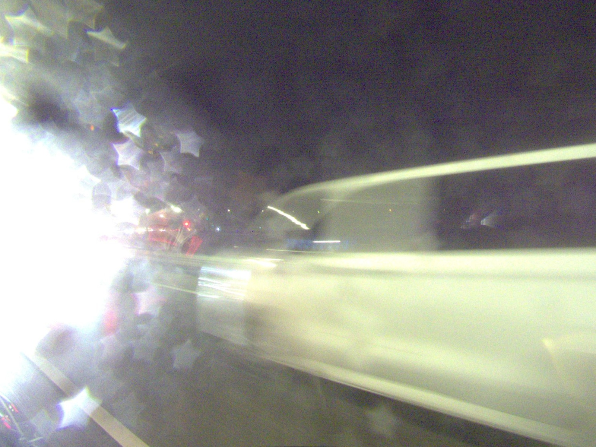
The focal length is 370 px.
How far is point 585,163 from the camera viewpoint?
2.06 metres

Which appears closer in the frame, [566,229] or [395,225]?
[566,229]

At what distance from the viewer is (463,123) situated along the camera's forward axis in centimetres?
249

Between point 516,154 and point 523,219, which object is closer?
point 523,219

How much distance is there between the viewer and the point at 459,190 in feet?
9.48

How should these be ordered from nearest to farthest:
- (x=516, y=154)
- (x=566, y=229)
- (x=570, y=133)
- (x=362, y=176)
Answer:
(x=566, y=229)
(x=570, y=133)
(x=516, y=154)
(x=362, y=176)

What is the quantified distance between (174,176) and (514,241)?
2284 mm

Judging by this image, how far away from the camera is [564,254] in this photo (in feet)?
6.68

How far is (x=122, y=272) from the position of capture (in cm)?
1046

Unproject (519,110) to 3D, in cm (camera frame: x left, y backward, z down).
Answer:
(-131, -219, -65)

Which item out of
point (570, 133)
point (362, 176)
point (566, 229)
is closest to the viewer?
point (566, 229)

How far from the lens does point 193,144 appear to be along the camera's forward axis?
270 centimetres

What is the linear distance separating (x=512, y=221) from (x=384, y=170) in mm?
1079

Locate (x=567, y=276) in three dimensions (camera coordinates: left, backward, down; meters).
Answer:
(-1.44, -1.98, 0.28)

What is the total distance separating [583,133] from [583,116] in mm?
102

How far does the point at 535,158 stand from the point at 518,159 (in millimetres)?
87

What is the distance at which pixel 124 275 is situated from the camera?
10.3 meters

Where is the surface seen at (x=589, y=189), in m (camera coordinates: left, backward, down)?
(-1.69, -2.15, -0.19)

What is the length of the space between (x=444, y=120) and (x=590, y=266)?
1.18 meters

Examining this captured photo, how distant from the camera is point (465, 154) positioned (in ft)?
8.35

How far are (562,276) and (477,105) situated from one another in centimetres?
106

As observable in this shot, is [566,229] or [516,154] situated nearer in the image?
[566,229]

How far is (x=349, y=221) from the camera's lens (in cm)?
306
